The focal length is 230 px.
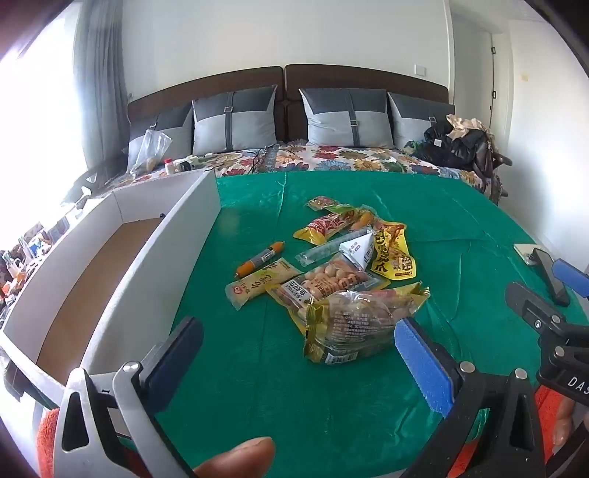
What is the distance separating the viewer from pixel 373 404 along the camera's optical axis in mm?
176

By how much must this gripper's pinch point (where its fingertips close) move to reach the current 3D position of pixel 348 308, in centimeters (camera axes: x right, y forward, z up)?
(4.4, 5.9, -1.4)

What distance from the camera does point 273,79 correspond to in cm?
117.9

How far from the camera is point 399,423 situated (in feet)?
0.51

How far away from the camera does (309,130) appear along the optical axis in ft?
4.16

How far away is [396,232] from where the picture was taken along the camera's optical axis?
1.244ft

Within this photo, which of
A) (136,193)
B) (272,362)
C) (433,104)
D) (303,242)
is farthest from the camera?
(433,104)

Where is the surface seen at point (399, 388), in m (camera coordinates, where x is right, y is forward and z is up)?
(0.104, 0.186, -0.140)

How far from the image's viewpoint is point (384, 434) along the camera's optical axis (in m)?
0.15

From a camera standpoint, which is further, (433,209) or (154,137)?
(154,137)

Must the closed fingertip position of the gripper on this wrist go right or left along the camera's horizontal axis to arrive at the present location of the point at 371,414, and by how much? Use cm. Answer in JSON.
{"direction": "right", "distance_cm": 7.0}

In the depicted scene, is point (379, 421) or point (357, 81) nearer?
point (379, 421)

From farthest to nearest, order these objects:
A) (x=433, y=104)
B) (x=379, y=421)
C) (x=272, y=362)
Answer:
1. (x=433, y=104)
2. (x=272, y=362)
3. (x=379, y=421)

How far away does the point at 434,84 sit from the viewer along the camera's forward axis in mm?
1137

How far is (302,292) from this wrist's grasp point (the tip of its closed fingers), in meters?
0.14

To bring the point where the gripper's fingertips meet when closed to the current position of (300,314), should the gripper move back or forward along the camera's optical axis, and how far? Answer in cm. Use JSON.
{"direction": "forward", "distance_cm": 11.9}

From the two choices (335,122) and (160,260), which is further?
(335,122)

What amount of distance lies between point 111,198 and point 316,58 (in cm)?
152.1

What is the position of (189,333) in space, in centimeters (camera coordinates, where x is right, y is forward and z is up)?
(-5.2, 9.4, -3.8)

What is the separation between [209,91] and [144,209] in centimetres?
123.8

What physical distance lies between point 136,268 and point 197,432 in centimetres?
17.9

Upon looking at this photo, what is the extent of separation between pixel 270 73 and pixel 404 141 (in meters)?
1.00

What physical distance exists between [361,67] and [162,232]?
1.64 m

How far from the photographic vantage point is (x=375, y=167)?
94.2cm

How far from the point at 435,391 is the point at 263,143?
141.9cm

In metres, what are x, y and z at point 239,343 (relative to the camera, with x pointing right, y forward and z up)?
(-0.067, 0.238, -0.105)

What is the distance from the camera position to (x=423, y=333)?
8.8 cm
